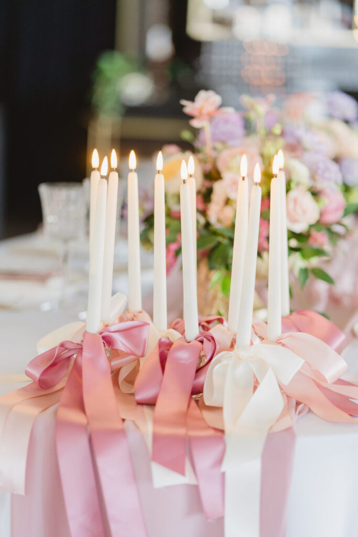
the crystal wine glass at pixel [62, 222] length ... 22 centimeters
object length the white taper candle at pixel [275, 260] ... 22 centimeters
the crystal wine glass at pixel [62, 222] breadth ... 8 centimeters
the crystal wine glass at pixel [62, 222] depth from viewpoint ... 160 centimeters
